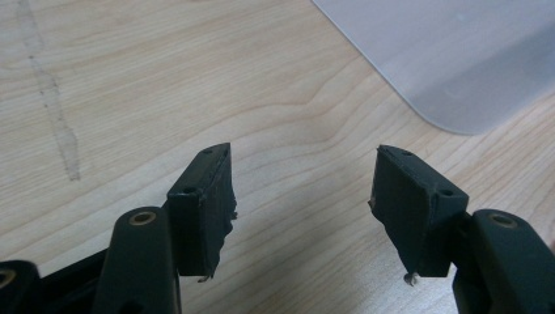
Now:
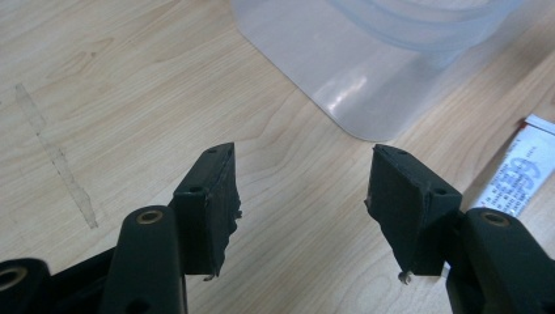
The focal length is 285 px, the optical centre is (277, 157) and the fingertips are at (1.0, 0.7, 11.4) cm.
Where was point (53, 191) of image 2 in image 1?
[32, 126]
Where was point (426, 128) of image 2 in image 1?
[525, 128]
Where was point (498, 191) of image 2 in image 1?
out of view
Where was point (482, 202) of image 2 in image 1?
out of view
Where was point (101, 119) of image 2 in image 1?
[112, 53]
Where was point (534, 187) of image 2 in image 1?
out of view
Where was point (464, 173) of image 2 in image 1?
out of view
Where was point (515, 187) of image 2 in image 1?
out of view
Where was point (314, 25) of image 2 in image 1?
out of view
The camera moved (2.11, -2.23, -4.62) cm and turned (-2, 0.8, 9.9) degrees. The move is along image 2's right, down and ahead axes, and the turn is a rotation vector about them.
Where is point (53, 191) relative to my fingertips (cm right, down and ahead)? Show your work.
Same point in image 1: (32, 126)
Lens distortion: small
With the camera's turn undone = (32, 126) rotated by (2, -0.8, -9.9) degrees = (22, 159)
Shift in y = 159 - 191 = -32 px
Pixels from centre = 159 - 157 = 2 px
Depth = (focal length * move down - pixels from centre * move ahead) / shift = (285 * (-2.23) - 2 * (-4.62)) / (-32) = (-635.55 - (-9.24)) / (-32) = -626.31 / (-32) = 19.6 cm
Right of the camera ~ -15.6 cm
Down from the camera ~ 2.4 cm
Offset = (right, down, depth) - fingertips = (-15.6, 2.4, 19.6) - (1.0, 0.7, 11.4) = (-16.6, 1.7, 8.2) cm
Between the fingers? no
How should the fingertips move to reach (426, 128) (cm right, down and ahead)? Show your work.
Same point in image 1: (525, 128)
Lens distortion: small
With the camera's turn undone = (525, 128) rotated by (2, -0.8, -9.9) degrees = (510, 77)
Shift in x = 510 - 426 = 84 px
Pixels from centre = 510 - 277 = 233 px
Depth = (focal length * move right - pixels from centre * move ahead) / shift = (285 * 2.11 - 233 * (-4.62)) / 84 = (601.35 - (-1076.46)) / 84 = 1677.81 / 84 = 20.0 cm
Right of the camera = (x - centre x) * depth / focal length = (426 - 277) * 20.0 / 285 = 10.5 cm
Down from the camera = (y - centre y) * depth / focal length = (128 - 157) * 20.0 / 285 = -2.0 cm
Offset = (right, down, depth) - fingertips = (10.5, -2.0, 20.0) - (1.0, 0.7, 11.4) = (9.5, -2.7, 8.6) cm
Between the fingers? no
